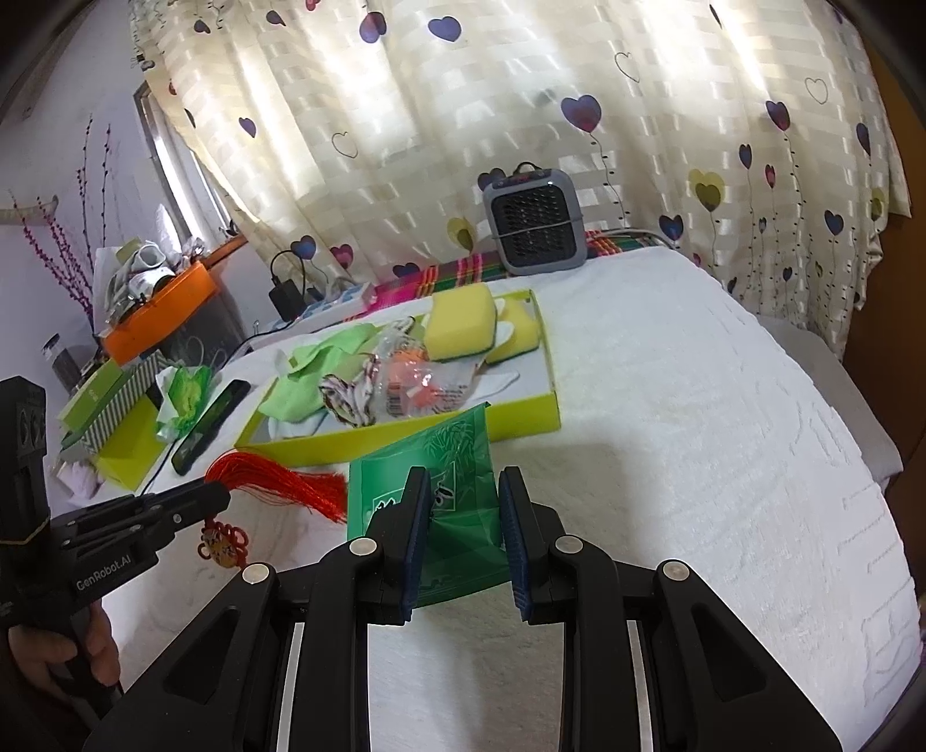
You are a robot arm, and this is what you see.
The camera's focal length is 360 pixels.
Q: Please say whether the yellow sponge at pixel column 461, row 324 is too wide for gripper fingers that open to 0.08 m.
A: no
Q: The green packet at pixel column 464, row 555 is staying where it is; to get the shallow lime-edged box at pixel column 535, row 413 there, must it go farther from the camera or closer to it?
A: closer
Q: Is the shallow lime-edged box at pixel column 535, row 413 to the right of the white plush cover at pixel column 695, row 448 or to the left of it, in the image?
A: left
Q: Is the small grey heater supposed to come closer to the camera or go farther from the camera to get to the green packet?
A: closer
